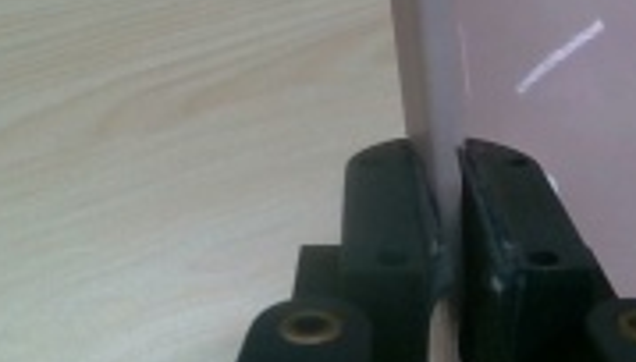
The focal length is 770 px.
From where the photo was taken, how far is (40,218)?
290mm

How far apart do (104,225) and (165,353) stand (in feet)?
0.172

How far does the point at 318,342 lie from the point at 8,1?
0.939ft

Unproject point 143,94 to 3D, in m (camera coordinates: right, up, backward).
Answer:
(-0.068, 0.034, -0.307)

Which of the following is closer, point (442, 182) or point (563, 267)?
point (563, 267)

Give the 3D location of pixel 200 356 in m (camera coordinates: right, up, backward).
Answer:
(-0.041, -0.062, -0.279)

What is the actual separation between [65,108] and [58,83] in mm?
11

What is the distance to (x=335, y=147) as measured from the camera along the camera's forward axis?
0.306 m

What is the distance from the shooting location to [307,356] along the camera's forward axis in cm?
6.9

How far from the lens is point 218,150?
11.91 inches

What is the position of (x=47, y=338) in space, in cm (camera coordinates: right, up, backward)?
(-9.4, -5.5, -27.7)

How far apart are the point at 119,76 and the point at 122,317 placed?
94mm

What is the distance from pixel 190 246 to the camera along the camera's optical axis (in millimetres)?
291

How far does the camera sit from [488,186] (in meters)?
0.091

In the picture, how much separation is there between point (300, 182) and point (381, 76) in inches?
2.25

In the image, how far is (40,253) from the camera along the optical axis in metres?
0.286

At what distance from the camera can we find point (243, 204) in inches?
11.69

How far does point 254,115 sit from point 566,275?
24.0 centimetres

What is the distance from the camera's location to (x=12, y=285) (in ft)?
0.925
